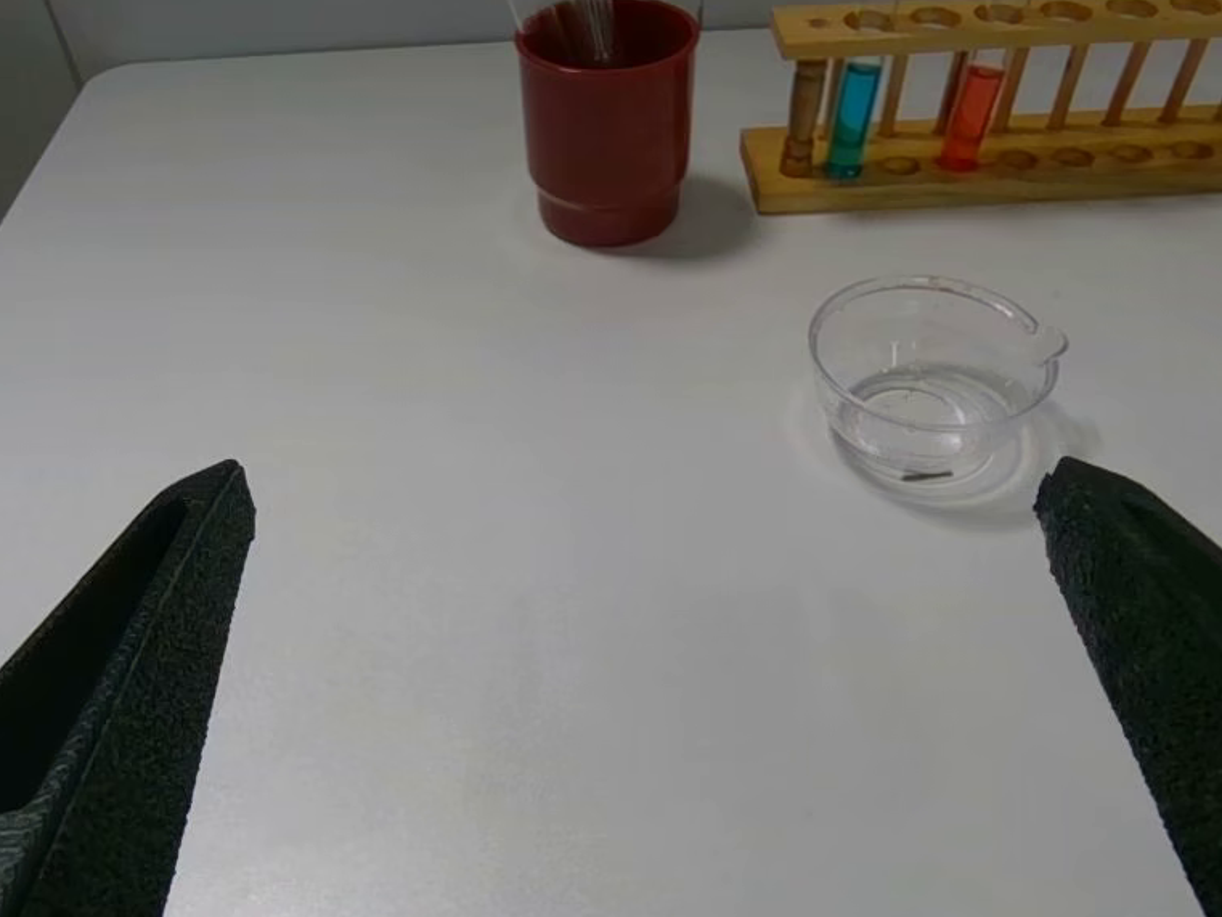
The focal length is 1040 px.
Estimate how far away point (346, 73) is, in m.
0.62
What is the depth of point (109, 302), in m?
0.48
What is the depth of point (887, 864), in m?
0.29
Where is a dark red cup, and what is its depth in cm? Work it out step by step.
Location: (606, 111)
Edges: (526, 129), (690, 113)
Size in pixels = √((690 - 526)² + (129 - 113)²) = 165 px
Physical size ≈ 7.4 cm
Distance from the camera = focal length · physical size / size in pixels = 1040 · 7.4 / 165 = 46.6 cm
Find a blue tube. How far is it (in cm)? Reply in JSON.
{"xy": [863, 71], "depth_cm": 46.6}
